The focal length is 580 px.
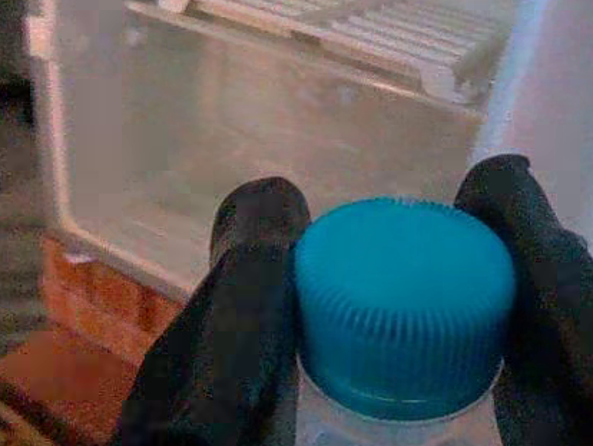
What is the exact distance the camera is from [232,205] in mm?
91

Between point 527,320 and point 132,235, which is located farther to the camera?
point 132,235

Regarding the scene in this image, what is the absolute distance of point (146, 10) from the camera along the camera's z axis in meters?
0.532

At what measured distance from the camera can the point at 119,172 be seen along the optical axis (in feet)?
2.036

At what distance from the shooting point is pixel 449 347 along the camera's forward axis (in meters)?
0.066

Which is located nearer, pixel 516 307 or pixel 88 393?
pixel 516 307

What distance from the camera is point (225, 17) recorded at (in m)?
0.507

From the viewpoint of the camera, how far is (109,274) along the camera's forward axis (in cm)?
63.4

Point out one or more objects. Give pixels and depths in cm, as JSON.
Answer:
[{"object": "blue cap", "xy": [403, 301], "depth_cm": 6.8}]

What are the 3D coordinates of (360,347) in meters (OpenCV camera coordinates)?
(0.007, 0.014, 0.068)

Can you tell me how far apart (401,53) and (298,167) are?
0.548 ft

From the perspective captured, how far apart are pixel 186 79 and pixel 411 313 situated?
1.841 feet

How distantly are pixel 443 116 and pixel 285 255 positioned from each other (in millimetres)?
388

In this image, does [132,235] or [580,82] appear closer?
[580,82]

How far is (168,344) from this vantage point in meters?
0.064

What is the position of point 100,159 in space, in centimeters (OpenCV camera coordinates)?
(-19.3, -6.3, 59.4)

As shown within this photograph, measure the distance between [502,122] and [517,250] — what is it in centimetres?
13.7

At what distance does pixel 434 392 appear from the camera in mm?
69
